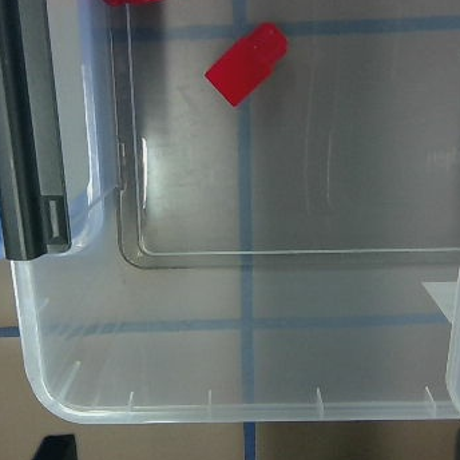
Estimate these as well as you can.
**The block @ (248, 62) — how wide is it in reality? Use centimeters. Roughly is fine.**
Around 3 centimeters

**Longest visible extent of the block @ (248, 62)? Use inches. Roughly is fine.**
Around 2 inches

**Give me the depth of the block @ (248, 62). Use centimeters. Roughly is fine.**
Around 41 centimeters

